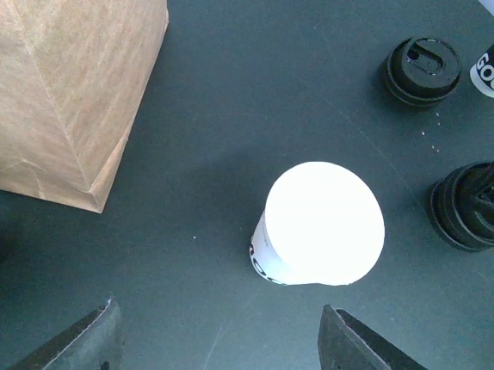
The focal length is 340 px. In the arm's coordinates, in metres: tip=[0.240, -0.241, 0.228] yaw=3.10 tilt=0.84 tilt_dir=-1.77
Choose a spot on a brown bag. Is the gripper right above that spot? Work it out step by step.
Brown bag: pixel (45, 79)
Spot straight below the gripper: (181, 338)
Gap right in the picture ~ -0.076 m
Gap up in the picture ~ 0.106 m
Picture right, in the arm's axes = (cos(yaw), sin(yaw)) = (cos(3.10), sin(3.10)) = (-0.999, 0.042)
Picture up, in the arm's axes = (-sin(yaw), cos(yaw)) = (-0.042, -0.999)
Move = gap right * picture right + gap up * picture up = -0.076 * (-0.999, 0.042) + 0.106 * (-0.042, -0.999) = (0.071, -0.109) m
New position = tip + move = (0.240, -0.241) + (0.071, -0.109) = (0.311, -0.350) m
Length of the move = sqrt(0.071**2 + (-0.109)**2) = 0.130 m
Lined up (within 0.02 m)? 0.130 >= 0.02, so no
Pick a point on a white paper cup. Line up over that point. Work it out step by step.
White paper cup: pixel (318, 234)
Spot straight below the gripper: (181, 338)
Gap right in the picture ~ 0.083 m
Gap up in the picture ~ 0.065 m
Picture right, in the arm's axes = (cos(yaw), sin(yaw)) = (cos(3.10), sin(3.10)) = (-0.999, 0.042)
Picture up, in the arm's axes = (-sin(yaw), cos(yaw)) = (-0.042, -0.999)
Move = gap right * picture right + gap up * picture up = 0.083 * (-0.999, 0.042) + 0.065 * (-0.042, -0.999) = (-0.086, -0.061) m
New position = tip + move = (0.240, -0.241) + (-0.086, -0.061) = (0.154, -0.302) m
Length of the move = sqrt((-0.086)**2 + (-0.061)**2) = 0.105 m
Lined up already (within 0.02 m)? 0.105 >= 0.02, so no
